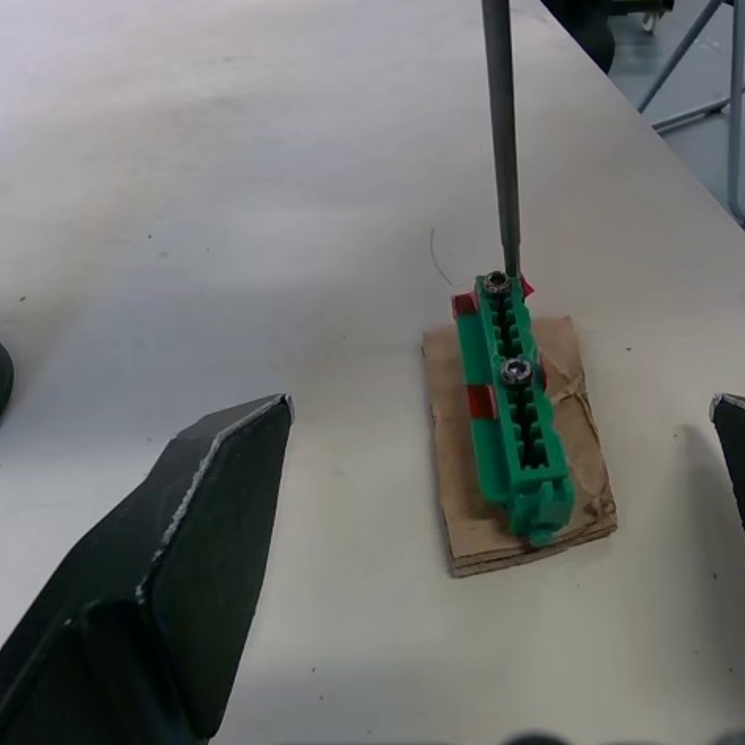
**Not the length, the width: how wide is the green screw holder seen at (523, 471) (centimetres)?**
Probably around 1.4 cm.

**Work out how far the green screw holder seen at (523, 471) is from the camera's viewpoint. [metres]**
About 0.089 m from the camera.

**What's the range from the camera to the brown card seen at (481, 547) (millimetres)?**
Estimated at 95 mm.

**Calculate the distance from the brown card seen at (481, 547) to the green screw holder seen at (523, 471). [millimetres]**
Approximately 15 mm.

